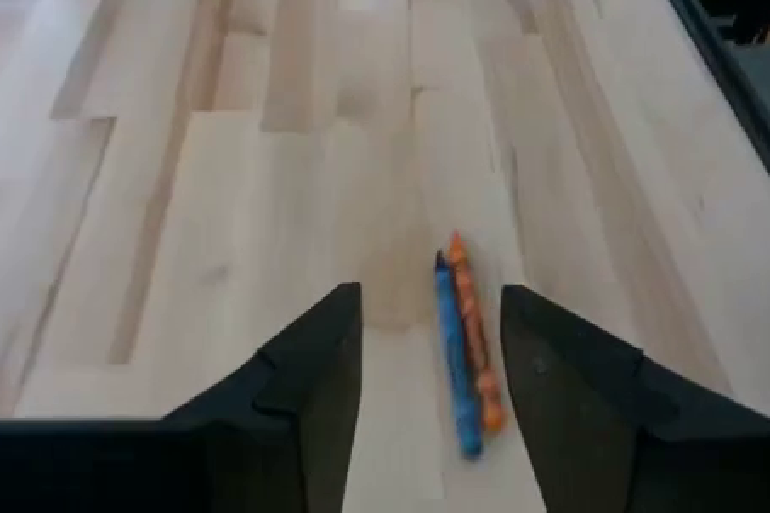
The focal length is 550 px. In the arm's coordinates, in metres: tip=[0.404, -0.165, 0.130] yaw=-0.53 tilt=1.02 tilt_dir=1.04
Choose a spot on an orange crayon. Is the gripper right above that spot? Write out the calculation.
Orange crayon: pixel (486, 384)
Spot straight below the gripper: (409, 470)
Gap right in the image ≈ 0.031 m
Gap up in the image ≈ 0.030 m
Image right, in the arm's axes = (cos(yaw), sin(yaw)) = (cos(-0.53), sin(-0.53)) = (0.863, -0.506)
Image up, in the arm's axes = (-sin(yaw), cos(yaw)) = (0.506, 0.863)
Move = gap right · image right + gap up · image up = 0.031 · (0.863, -0.506) + 0.030 · (0.506, 0.863) = (0.042, 0.010) m
New position = tip + move = (0.404, -0.165) + (0.042, 0.010) = (0.446, -0.155) m
Distance to move = √(0.042² + 0.010²) = 0.043 m
Lined up (within 0.02 m)? 0.043 ≥ 0.02, so no
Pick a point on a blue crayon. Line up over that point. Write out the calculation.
Blue crayon: pixel (468, 420)
Spot straight below the gripper: (409, 470)
Gap right in the image ≈ 0.023 m
Gap up in the image ≈ 0.017 m
Image right, in the arm's axes = (cos(yaw), sin(yaw)) = (cos(-0.53), sin(-0.53)) = (0.863, -0.506)
Image up, in the arm's axes = (-sin(yaw), cos(yaw)) = (0.506, 0.863)
Move = gap right · image right + gap up · image up = 0.023 · (0.863, -0.506) + 0.017 · (0.506, 0.863) = (0.028, 0.003) m
New position = tip + move = (0.404, -0.165) + (0.028, 0.003) = (0.432, -0.162) m
Distance to move = √(0.028² + 0.003²) = 0.028 m
Lined up to begin with (within 0.02 m)? 0.028 ≥ 0.02, so no
